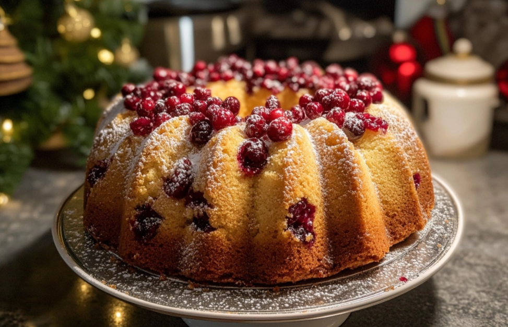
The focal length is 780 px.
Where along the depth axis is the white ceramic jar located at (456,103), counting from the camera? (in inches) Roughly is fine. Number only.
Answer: 37
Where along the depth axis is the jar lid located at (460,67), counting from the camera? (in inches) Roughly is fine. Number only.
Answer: 37
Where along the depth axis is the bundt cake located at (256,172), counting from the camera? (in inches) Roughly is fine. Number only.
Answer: 22
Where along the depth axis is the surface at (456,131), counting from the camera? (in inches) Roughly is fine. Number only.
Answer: 38
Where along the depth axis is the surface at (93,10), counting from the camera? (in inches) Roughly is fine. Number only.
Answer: 36
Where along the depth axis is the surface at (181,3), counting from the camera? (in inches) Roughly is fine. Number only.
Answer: 44
